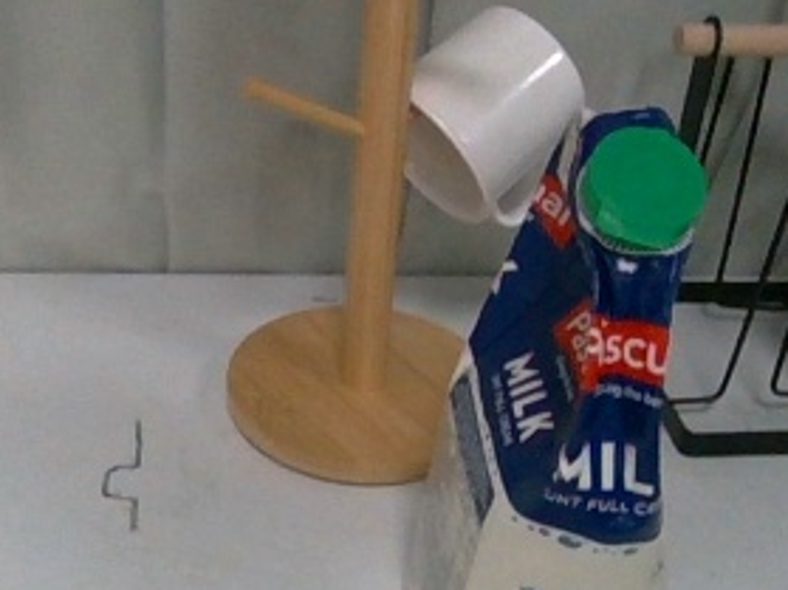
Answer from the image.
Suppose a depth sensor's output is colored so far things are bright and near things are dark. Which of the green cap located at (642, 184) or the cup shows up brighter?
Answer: the cup
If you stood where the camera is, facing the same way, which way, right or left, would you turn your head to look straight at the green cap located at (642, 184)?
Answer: right
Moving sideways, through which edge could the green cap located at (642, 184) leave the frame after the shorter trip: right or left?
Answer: right
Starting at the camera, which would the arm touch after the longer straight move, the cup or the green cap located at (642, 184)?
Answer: the cup
